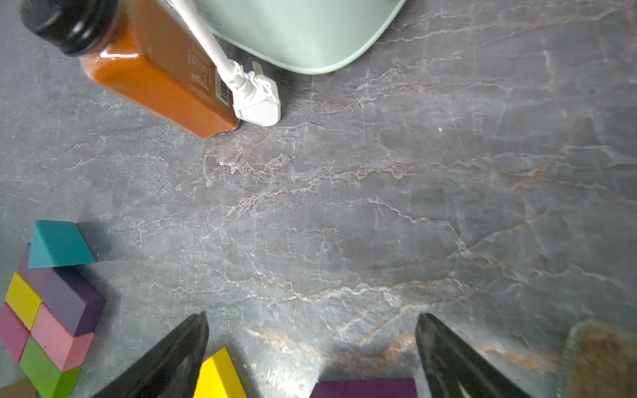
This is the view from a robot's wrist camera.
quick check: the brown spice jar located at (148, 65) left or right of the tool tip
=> Left, I think.
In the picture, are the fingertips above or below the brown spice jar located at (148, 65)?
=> The fingertips appear below the brown spice jar located at (148, 65) in the picture.
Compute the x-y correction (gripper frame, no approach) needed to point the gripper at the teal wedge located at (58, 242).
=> To line the gripper up with the teal wedge located at (58, 242) in its own frame, it should move 23.8 centimetres to the left and 3.9 centimetres down.
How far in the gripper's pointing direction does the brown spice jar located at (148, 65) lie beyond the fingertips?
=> About 6.7 centimetres, forward only.
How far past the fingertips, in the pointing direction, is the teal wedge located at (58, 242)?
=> About 10.4 centimetres along the axis.
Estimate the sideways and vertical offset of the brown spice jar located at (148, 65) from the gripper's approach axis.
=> It's 8.5 centimetres to the left and 9.3 centimetres up.
